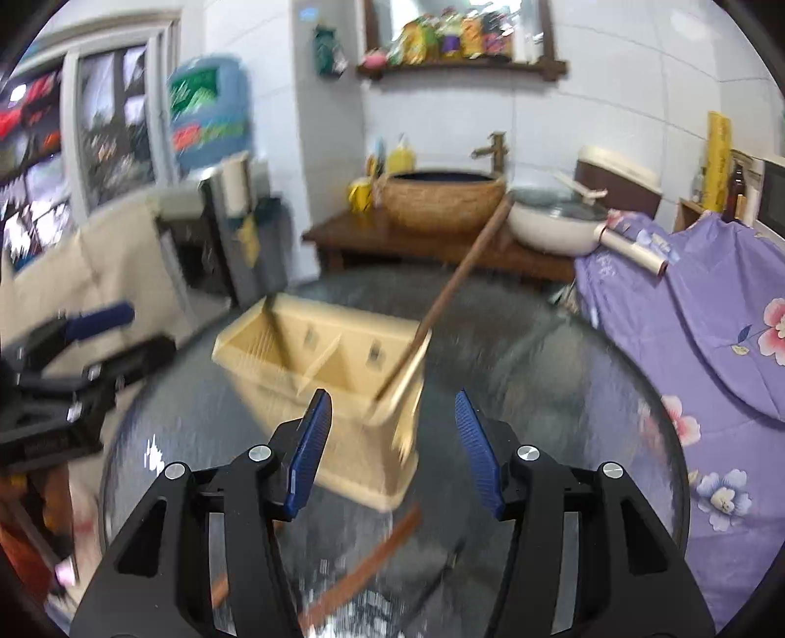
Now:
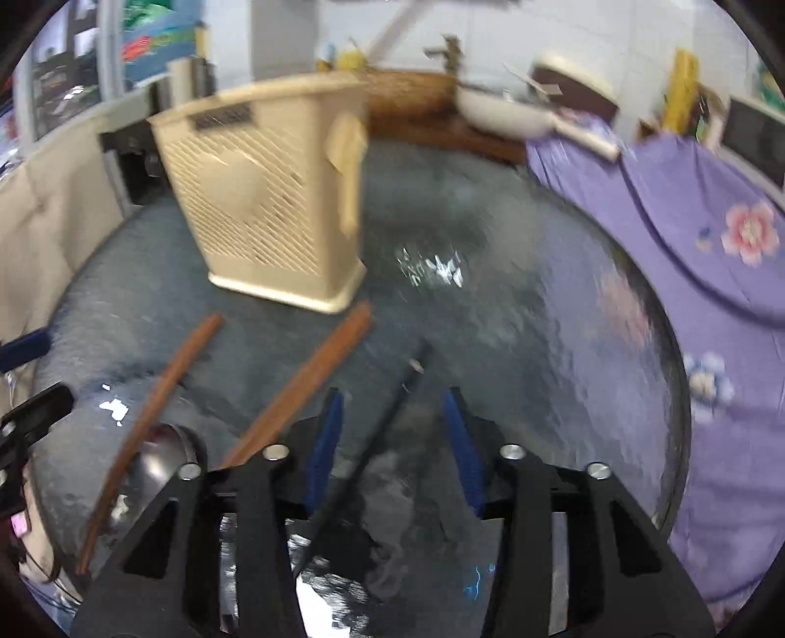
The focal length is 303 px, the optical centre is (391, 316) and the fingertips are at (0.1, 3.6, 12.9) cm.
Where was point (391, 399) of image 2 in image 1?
[430, 583]
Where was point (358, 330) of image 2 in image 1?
[408, 528]
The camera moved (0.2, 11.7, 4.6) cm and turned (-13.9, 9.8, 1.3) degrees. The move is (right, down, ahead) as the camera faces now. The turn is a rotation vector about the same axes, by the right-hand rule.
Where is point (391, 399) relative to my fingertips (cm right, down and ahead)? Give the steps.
Same point in image 1: (430, 583)
Lens distortion: too large to triangulate
Estimated depth: about 17.9 cm
Right of the camera = (x - centre x) * depth / focal length = (391 - 391) * 17.9 / 303 = 0.0 cm
Down from the camera = (y - centre y) * depth / focal length = (399 - 316) * 17.9 / 303 = 4.9 cm
Offset = (right, down, depth) - fingertips = (0.0, 4.9, 17.9) - (0.1, 3.6, 12.9) = (-0.1, 1.3, 5.0) cm
Between the fingers? no
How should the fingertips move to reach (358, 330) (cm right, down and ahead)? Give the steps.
Same point in image 1: (408, 528)
Lens distortion: too large to triangulate
Estimated depth: about 20.5 cm
Right of the camera = (x - centre x) * depth / focal length = (358 - 391) * 20.5 / 303 = -2.2 cm
Down from the camera = (y - centre y) * depth / focal length = (330 - 316) * 20.5 / 303 = 0.9 cm
Offset = (right, down, depth) - fingertips = (-2.2, 0.9, 20.5) - (0.1, 3.6, 12.9) = (-2.3, -2.7, 7.6) cm
Between the fingers? no
